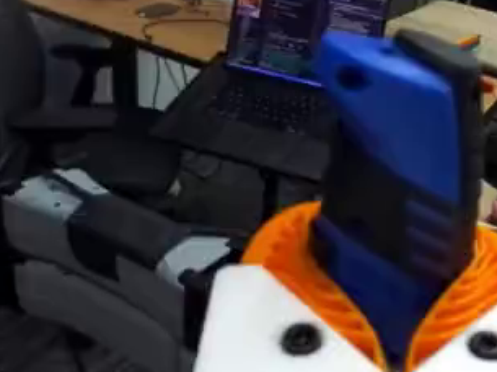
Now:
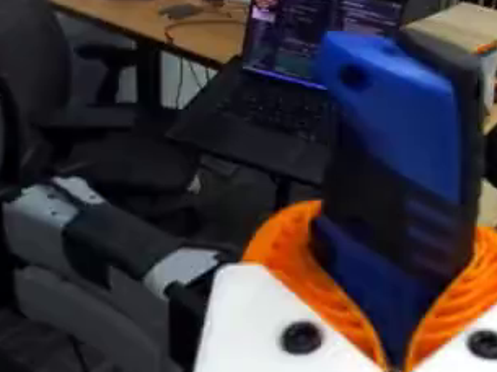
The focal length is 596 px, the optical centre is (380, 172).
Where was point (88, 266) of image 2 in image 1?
[94, 258]
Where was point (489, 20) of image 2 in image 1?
[467, 16]
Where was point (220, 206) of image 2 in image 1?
[202, 208]
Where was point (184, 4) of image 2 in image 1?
[161, 3]
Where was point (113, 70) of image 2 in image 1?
[88, 71]
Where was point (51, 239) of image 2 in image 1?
[54, 230]
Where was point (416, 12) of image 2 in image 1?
[399, 8]
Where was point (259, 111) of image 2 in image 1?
[247, 107]
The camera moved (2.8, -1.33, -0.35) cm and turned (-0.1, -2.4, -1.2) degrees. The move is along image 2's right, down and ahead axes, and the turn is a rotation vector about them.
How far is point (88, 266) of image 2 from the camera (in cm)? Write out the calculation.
Same point in image 1: (94, 258)
Lens distortion: small
With the camera's turn undone = (94, 258) rotated by (0.1, 2.4, 1.2) degrees = (123, 250)
Parallax in x = 123 - 88 = 35 px
Pixels from centre = 123 - 380 = -257 px
Depth = (focal length · move right - pixels from centre · move ahead) / parallax = (596 · 2.8 - (-257) · (-0.35)) / 35 = (1668.8 - 89.95) / 35 = 1578.85 / 35 = 45.1 cm
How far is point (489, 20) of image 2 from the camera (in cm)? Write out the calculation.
Same point in image 1: (467, 16)
Lens distortion: small
With the camera's turn undone = (467, 16) rotated by (0.1, 2.4, 1.2) degrees = (496, 16)
Parallax in x = 496 - 489 = 7 px, too small to triangulate
Depth by eye ≈ 243.7 cm
